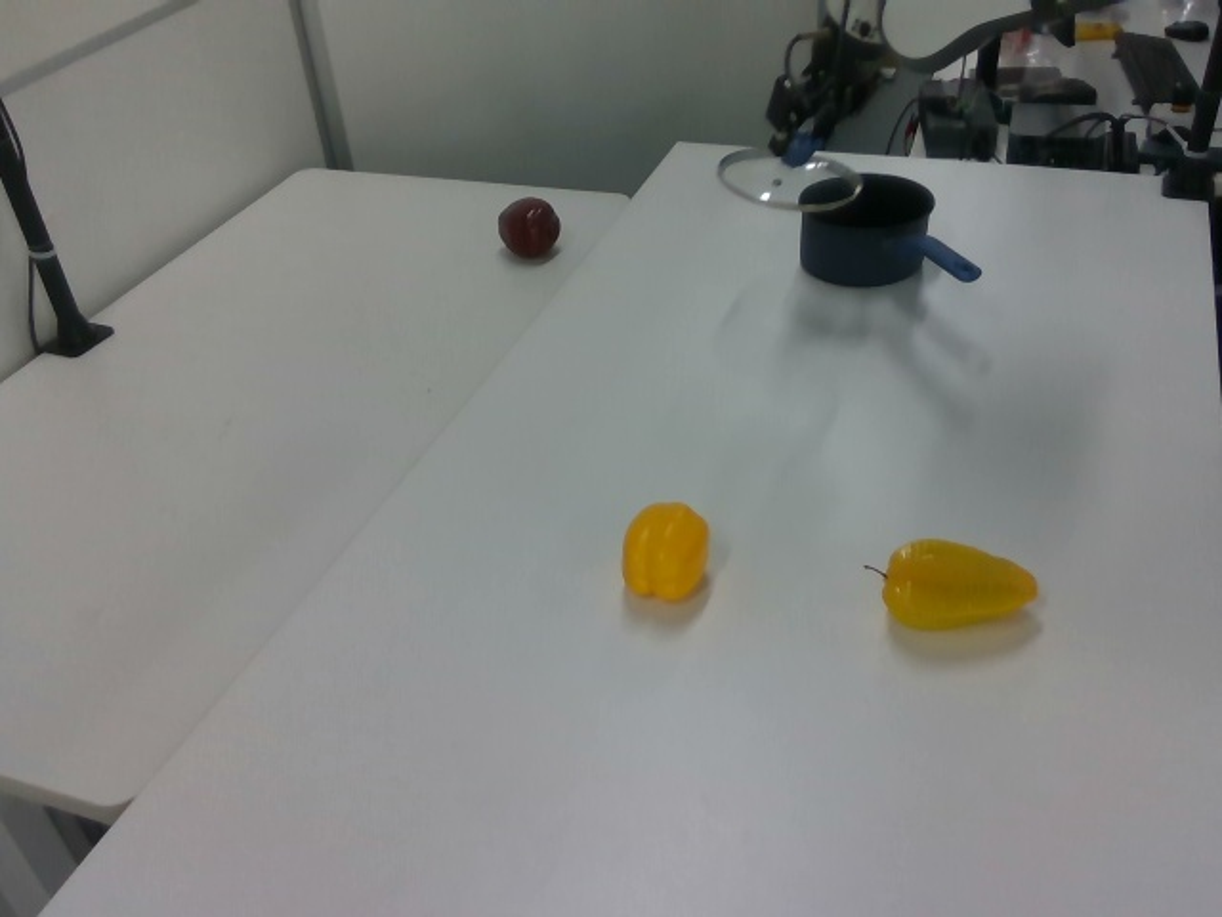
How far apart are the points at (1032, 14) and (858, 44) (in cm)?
24.2
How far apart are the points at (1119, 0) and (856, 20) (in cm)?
28.5
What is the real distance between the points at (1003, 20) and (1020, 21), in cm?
1.4
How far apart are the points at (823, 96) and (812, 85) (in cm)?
2.3
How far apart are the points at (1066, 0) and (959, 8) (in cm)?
8.8
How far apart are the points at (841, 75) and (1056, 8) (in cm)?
28.5
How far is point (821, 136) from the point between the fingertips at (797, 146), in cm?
3.1
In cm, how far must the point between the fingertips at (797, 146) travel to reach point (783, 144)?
4.1
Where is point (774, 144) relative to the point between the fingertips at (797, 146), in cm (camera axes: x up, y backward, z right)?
-0.5, 2.8, -3.1
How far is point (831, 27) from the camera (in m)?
1.199
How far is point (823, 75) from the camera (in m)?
1.239
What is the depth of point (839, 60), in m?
1.208
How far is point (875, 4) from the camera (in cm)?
114.4
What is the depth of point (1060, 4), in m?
0.965
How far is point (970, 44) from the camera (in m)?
1.025
